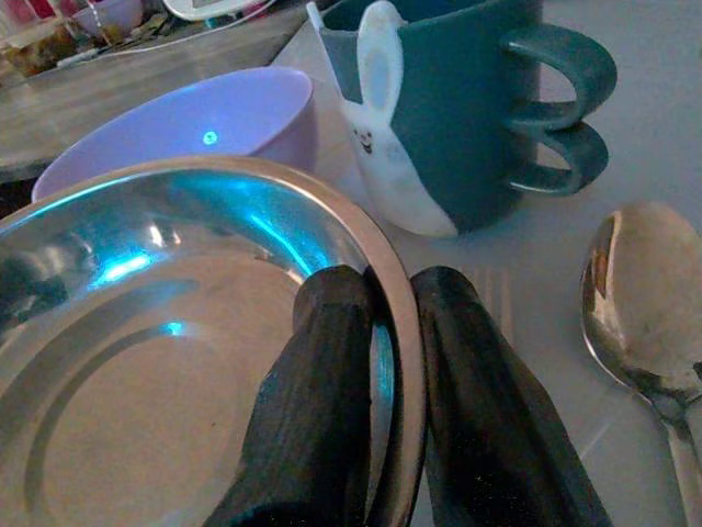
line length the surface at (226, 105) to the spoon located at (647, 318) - 0.227 metres.
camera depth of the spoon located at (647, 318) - 0.123 metres.
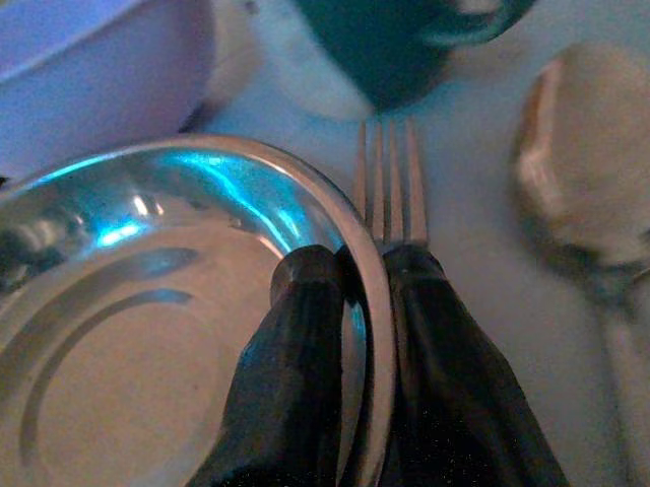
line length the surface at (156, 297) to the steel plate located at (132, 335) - 0.013 metres.
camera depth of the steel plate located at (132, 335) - 0.123 metres.
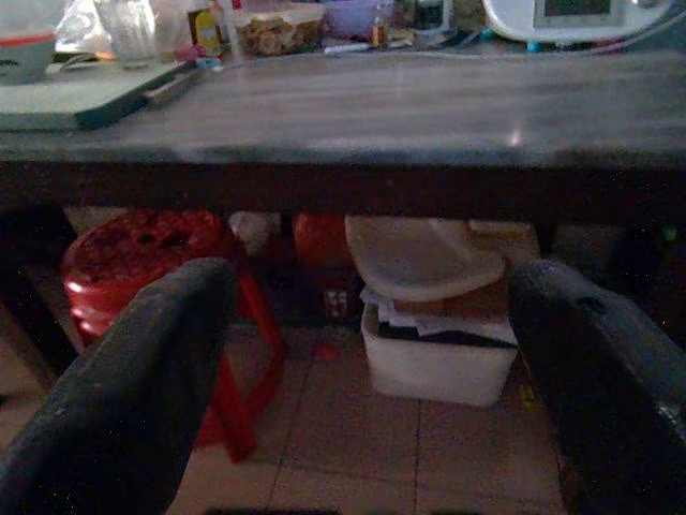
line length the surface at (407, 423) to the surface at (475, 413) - 0.145 metres.
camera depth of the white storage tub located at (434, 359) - 0.855 metres.
